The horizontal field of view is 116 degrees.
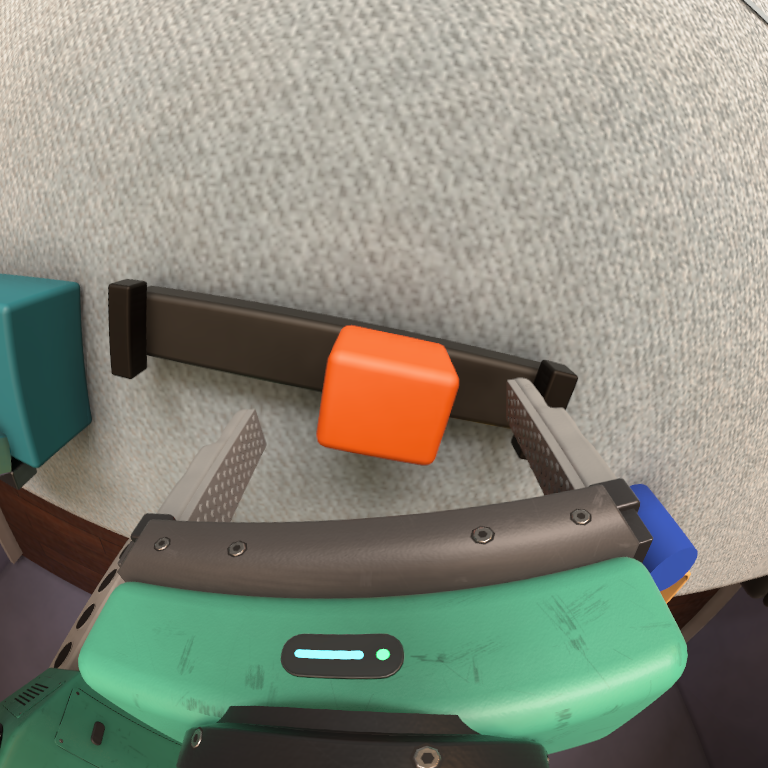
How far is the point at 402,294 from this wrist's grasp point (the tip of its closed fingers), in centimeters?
6.9

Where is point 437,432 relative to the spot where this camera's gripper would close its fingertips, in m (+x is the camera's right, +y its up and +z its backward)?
(0.023, -0.006, 0.014)

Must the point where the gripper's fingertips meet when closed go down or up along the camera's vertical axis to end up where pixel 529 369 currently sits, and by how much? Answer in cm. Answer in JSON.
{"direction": "up", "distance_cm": 2.1}

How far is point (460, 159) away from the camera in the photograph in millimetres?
166

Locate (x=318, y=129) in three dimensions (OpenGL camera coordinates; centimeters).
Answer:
(-3.3, 13.0, -16.1)

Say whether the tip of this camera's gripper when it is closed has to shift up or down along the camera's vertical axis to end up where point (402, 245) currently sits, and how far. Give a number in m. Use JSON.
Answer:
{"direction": "up", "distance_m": 0.085}

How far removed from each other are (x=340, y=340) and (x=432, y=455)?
61 mm

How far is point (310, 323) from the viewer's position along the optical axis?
0.18 m

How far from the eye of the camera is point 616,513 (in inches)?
2.51

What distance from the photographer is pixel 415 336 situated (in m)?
0.19

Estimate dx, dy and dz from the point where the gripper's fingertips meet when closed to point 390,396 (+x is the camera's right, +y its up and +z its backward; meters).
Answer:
(0.004, 0.009, 0.020)

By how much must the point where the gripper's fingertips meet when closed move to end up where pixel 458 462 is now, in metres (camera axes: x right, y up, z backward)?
(0.049, -0.037, -0.072)

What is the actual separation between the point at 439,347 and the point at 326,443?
67 millimetres

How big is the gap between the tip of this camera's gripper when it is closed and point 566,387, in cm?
9.2

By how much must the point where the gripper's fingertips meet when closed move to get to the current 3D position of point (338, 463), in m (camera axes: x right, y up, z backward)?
(-0.028, -0.038, -0.074)

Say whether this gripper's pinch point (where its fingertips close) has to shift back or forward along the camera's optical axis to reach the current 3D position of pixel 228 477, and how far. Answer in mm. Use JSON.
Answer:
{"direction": "back", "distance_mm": 35}

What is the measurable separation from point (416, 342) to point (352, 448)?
2.21 inches

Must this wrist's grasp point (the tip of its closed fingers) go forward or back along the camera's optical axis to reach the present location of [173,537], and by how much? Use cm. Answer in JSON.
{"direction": "back", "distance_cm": 9.0}

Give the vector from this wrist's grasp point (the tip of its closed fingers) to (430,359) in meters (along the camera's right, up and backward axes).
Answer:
(0.020, 0.023, 0.011)

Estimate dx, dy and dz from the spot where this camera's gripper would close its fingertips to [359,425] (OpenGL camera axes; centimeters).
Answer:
(-0.8, -0.3, 1.5)
